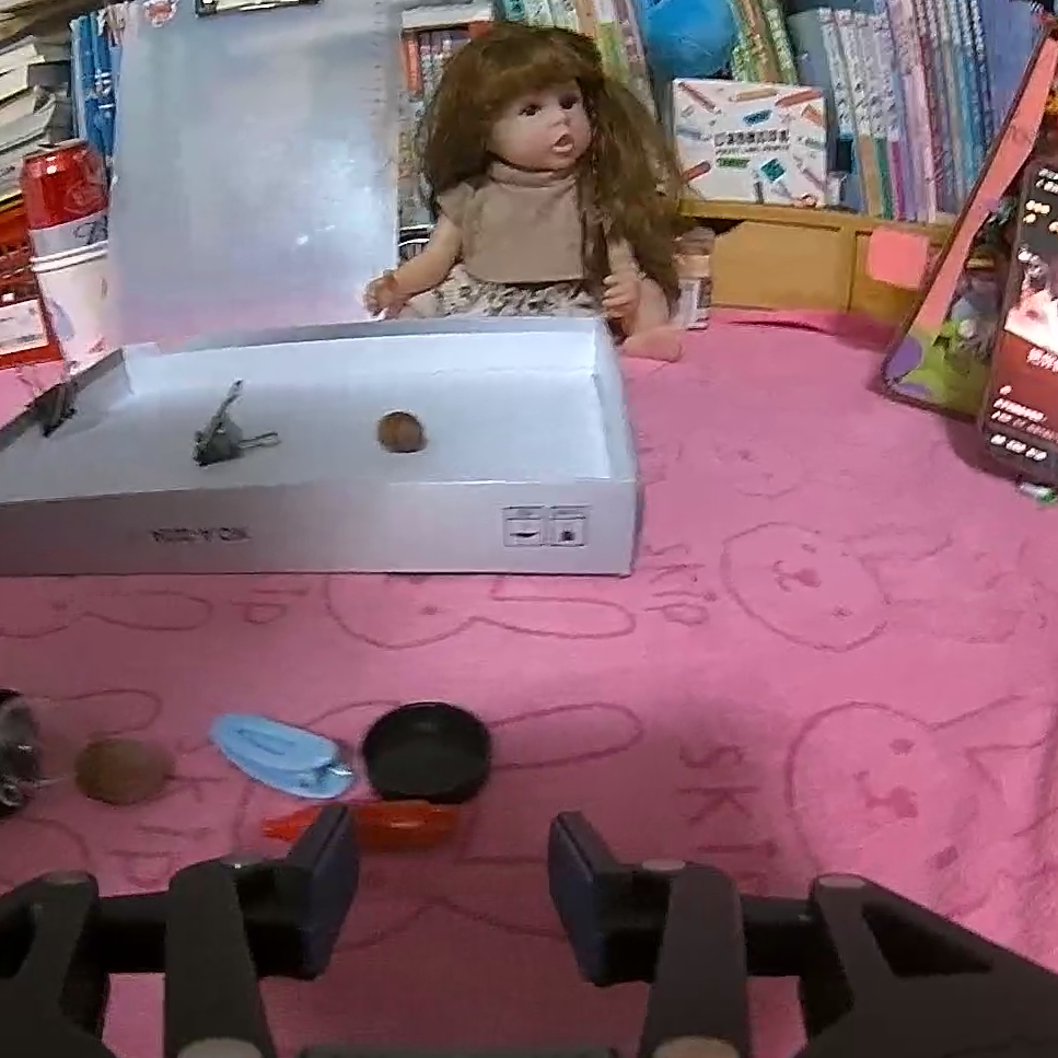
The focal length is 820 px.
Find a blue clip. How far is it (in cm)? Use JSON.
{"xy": [291, 759], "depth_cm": 19.7}
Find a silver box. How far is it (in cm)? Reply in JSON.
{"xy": [455, 512], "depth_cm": 26.4}
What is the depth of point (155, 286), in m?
0.53
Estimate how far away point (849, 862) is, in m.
0.17
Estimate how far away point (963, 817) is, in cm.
17.6
